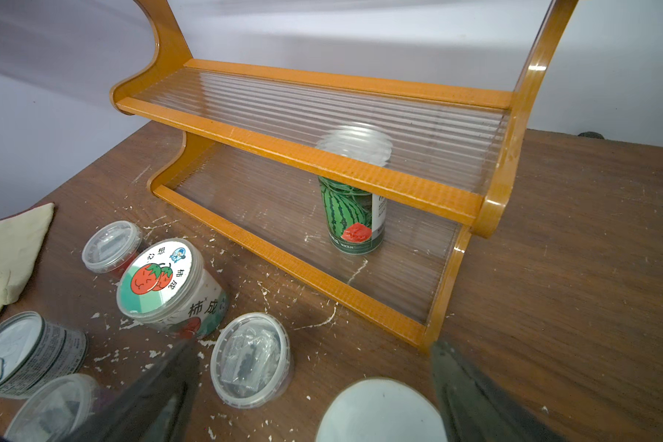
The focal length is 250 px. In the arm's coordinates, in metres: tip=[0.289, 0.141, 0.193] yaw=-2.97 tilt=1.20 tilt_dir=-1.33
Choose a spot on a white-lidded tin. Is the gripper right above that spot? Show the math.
White-lidded tin: at (380, 413)
Spot straight below the gripper: (333, 394)
Offset right in the picture ≈ 0.028 m
Offset up in the picture ≈ -0.010 m
Picture right, in the arm's axes = (cos(yaw), sin(yaw)) = (cos(-2.97), sin(-2.97)) = (-0.985, -0.171)
Picture up, in the arm's axes = (-sin(yaw), cos(yaw)) = (0.171, -0.985)
Move = offset right × picture right + offset up × picture up = 0.028 × (-0.985, -0.171) + (-0.010) × (0.171, -0.985) = (-0.029, 0.005) m
Goal = tip + move = (0.289, 0.141) + (-0.029, 0.005) = (0.260, 0.146) m
Distance to move = √((-0.029)² + 0.005²) = 0.029 m
Lined up (within 0.02 m)? 0.029 ≥ 0.02, so no
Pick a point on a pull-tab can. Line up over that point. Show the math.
Pull-tab can: at (21, 355)
Spot straight below the gripper: (333, 394)
Offset right in the picture ≈ -0.317 m
Offset up in the picture ≈ 0.038 m
Picture right, in the arm's axes = (cos(yaw), sin(yaw)) = (cos(-2.97), sin(-2.97)) = (-0.985, -0.171)
Picture up, in the arm's axes = (-sin(yaw), cos(yaw)) = (0.171, -0.985)
Move = offset right × picture right + offset up × picture up = -0.317 × (-0.985, -0.171) + 0.038 × (0.171, -0.985) = (0.319, 0.017) m
Goal = tip + move = (0.289, 0.141) + (0.319, 0.017) = (0.608, 0.158) m
Distance to move = √(0.319² + 0.017²) = 0.319 m
Lined up already (within 0.02 m)? 0.319 ≥ 0.02, so no
